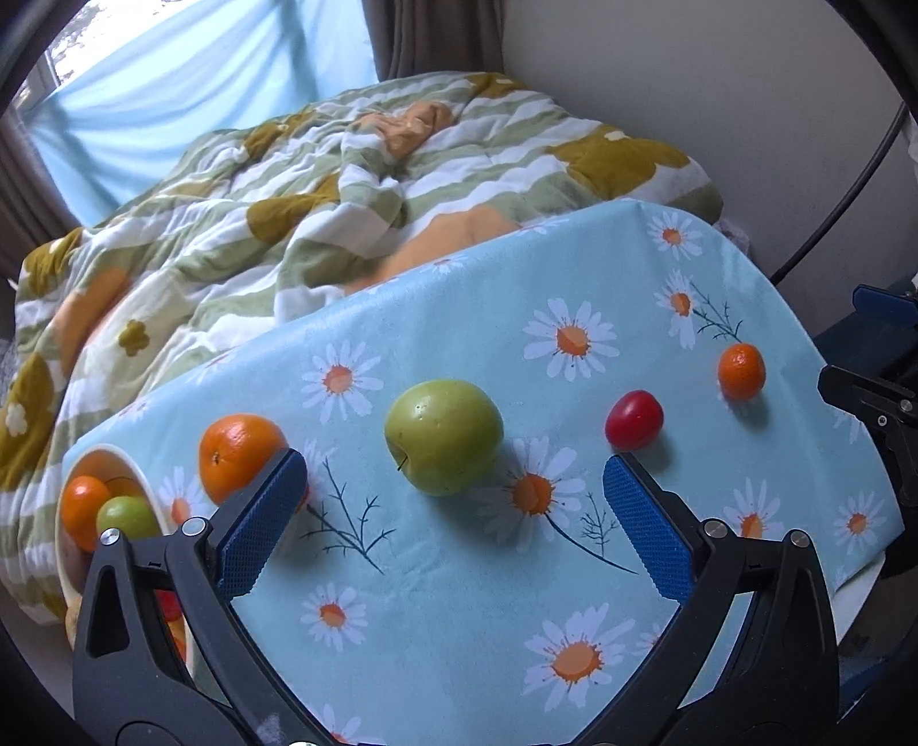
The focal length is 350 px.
breadth of the green apple at (444, 428) ... 2.0 inches
depth to the red tomato at (636, 418) ... 6.5 inches
true distance the green apple at (444, 428) to the orange at (237, 444) ... 4.1 inches
the orange at (237, 444) depth (from camera) ... 5.7 inches
the green apple at (444, 428) depth value ... 5.7 inches
